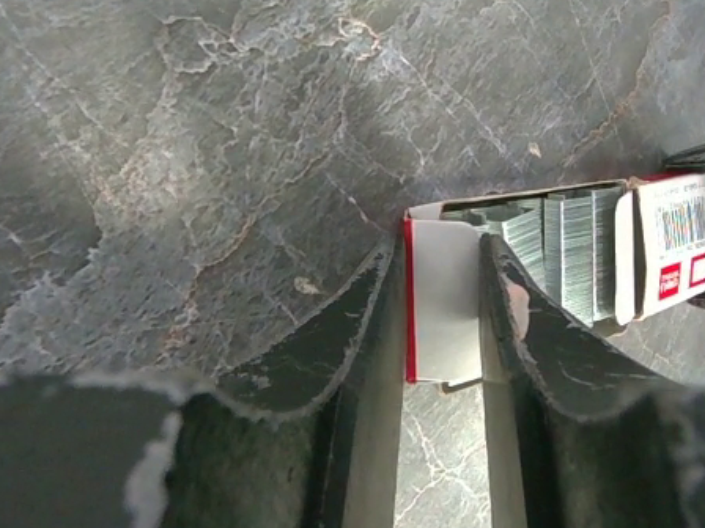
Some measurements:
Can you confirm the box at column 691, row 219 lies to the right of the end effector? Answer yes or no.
Yes.

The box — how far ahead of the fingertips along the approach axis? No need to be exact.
0.03 m.

